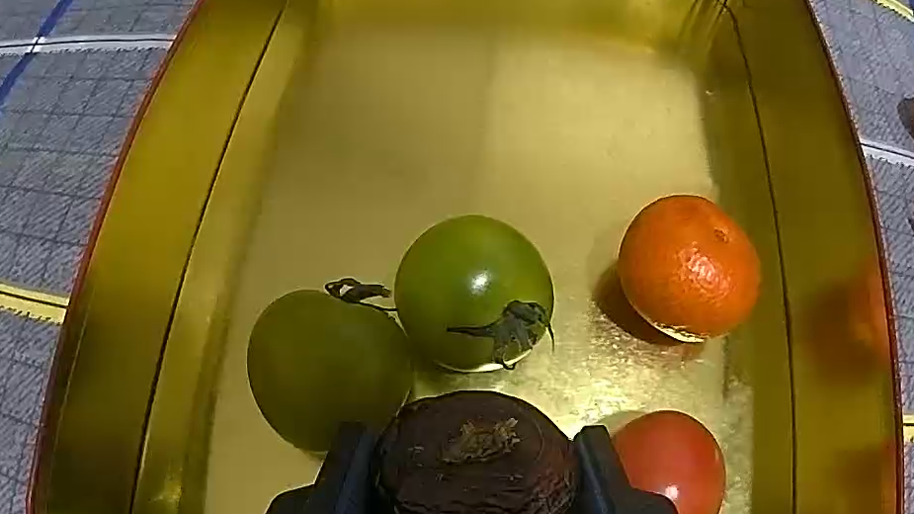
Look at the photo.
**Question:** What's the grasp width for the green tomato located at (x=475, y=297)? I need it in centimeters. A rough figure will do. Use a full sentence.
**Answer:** Edge to edge, the green tomato located at (x=475, y=297) spans 3 cm.

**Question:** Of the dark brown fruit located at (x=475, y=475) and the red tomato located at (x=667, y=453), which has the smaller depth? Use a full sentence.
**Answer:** Of the dark brown fruit located at (x=475, y=475) and the red tomato located at (x=667, y=453), the camera is closer to the dark brown fruit.

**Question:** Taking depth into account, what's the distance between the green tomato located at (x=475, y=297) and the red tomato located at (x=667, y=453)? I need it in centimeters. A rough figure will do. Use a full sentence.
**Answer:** The segment joining the green tomato located at (x=475, y=297) and the red tomato located at (x=667, y=453) has a length of 5 cm.

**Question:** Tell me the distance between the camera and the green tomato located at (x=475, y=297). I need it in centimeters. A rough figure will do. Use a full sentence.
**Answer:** Looking through the camera, the green tomato located at (x=475, y=297) is about 13 cm away.

